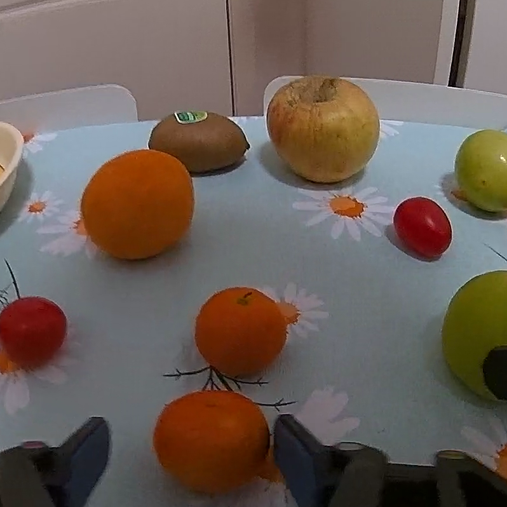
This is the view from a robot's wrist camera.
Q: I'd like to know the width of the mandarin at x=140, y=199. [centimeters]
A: About 5.8 cm.
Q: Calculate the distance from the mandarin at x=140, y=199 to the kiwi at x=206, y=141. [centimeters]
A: About 9.2 cm.
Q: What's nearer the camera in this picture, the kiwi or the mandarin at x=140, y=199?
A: The mandarin.
